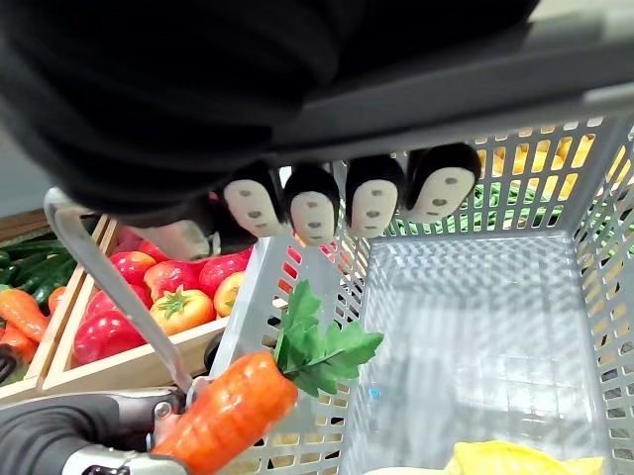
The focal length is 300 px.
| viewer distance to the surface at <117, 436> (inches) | 6.4 |
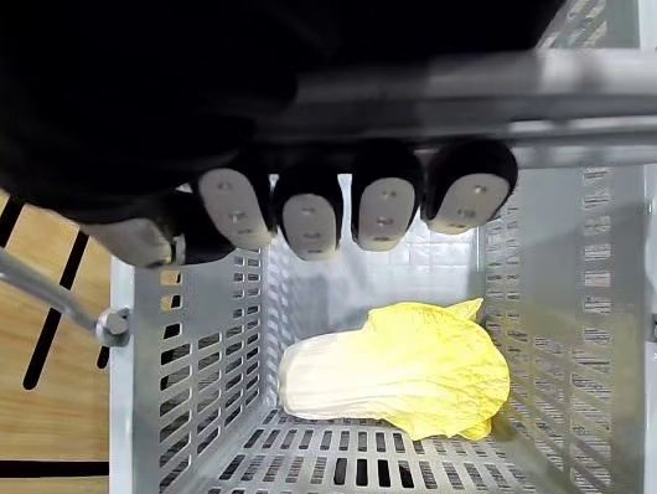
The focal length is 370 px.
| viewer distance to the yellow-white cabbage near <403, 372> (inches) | 11.8 |
